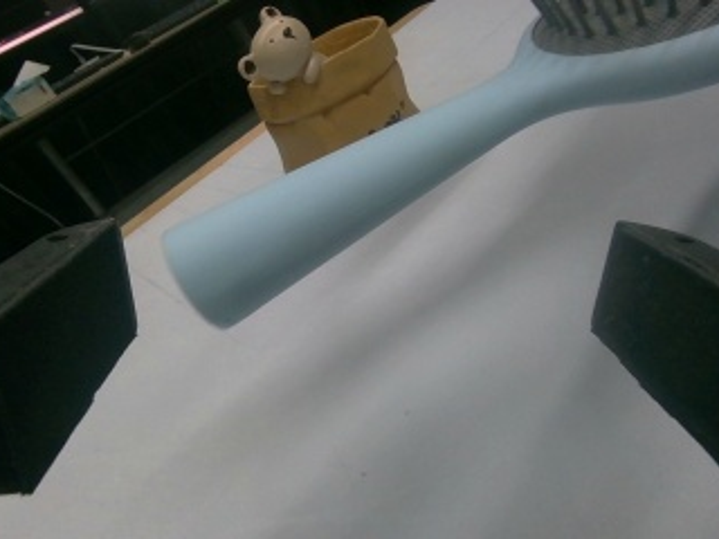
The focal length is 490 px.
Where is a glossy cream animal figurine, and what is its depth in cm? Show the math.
Pixel: (281, 59)
Edge pixels: (253, 41), (321, 70)
Span in pixels = sqrt((321 - 253)**2 + (70 - 41)**2) = 74 px
Physical span ~ 3.1 cm
Depth = focal length * physical span / span in pixels = 490 * 3.1 / 74 = 20.5 cm
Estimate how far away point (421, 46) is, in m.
0.444
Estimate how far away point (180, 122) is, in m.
1.678
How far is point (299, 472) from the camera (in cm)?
15.5
